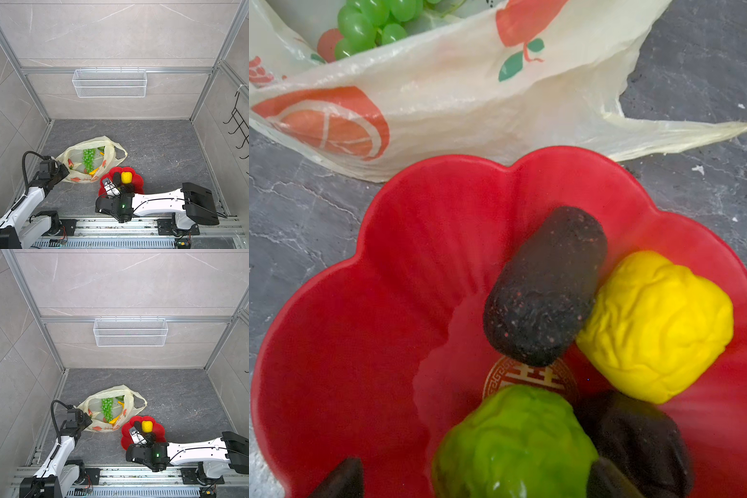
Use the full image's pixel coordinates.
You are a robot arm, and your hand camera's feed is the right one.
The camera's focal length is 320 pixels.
**In camera terms, does the TCP go up or down to point at the dark avocado at <546, 284>? Format: JSON**
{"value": "up"}

**Is the target, the green knobbly ball at <515, 479>, left or right of where the fingers are? Format: JSON**
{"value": "right"}

**How far must you still advance to be level with the yellow lemon at <654, 325>? Answer in mm. Format: JSON**
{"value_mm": 60}

**How much should the hand move in the plane normal to the approach direction to point right at the yellow lemon at <654, 325>? Answer in mm. Format: JSON Use signs: + is right and up.**
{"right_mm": 81, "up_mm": 8}

